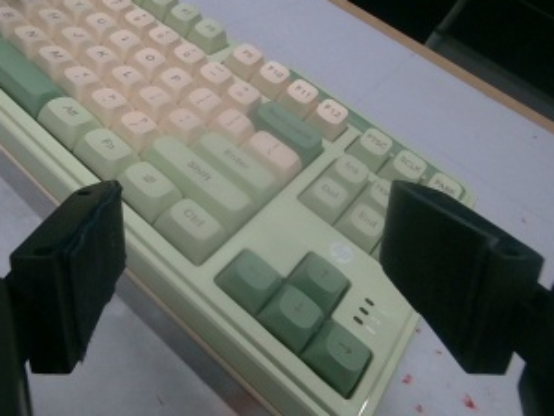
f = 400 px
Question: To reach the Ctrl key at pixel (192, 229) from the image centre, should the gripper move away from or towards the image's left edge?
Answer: towards

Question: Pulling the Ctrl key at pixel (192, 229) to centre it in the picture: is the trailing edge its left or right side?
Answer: left

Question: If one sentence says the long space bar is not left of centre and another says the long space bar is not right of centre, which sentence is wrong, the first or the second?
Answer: the first

